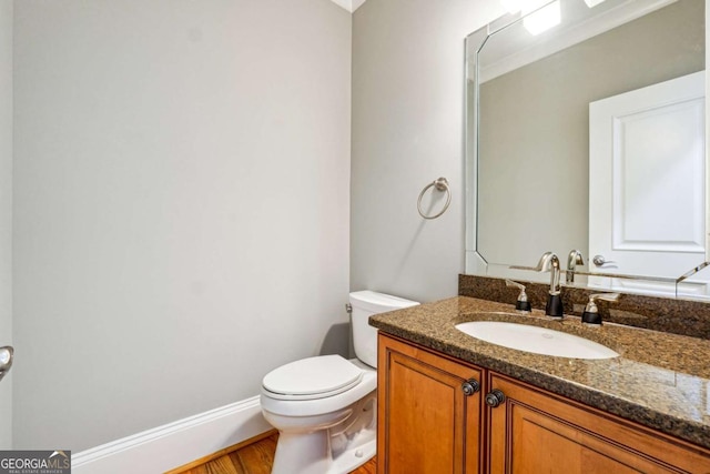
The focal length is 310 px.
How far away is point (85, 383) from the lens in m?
1.23

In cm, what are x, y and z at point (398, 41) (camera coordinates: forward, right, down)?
(167, 24, -106)

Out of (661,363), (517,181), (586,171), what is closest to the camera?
(661,363)

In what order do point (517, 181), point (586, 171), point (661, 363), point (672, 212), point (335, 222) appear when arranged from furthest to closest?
point (335, 222) > point (517, 181) > point (586, 171) > point (672, 212) > point (661, 363)

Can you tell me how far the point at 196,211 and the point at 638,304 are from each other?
67.4 inches

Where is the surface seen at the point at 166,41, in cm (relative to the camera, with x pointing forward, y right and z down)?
(137, -84, -87)

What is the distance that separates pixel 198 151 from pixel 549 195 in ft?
5.00

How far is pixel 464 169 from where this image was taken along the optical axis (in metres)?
1.39

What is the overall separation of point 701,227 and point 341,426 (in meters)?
1.55

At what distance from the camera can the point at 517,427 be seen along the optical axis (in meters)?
0.66

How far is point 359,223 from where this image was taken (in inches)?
76.0

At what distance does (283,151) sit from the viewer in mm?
1712

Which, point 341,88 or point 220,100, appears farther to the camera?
point 341,88

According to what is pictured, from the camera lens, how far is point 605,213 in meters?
1.01

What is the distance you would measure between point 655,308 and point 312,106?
1760 mm

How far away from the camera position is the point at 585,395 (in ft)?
1.83

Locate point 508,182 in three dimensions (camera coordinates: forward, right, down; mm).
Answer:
(1273, 637, -226)

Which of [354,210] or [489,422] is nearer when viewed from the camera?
[489,422]

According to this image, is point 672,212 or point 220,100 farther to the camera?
point 220,100

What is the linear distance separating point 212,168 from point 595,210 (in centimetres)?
158

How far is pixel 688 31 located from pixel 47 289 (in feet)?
7.41

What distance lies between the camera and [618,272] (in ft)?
3.21

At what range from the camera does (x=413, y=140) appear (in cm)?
159
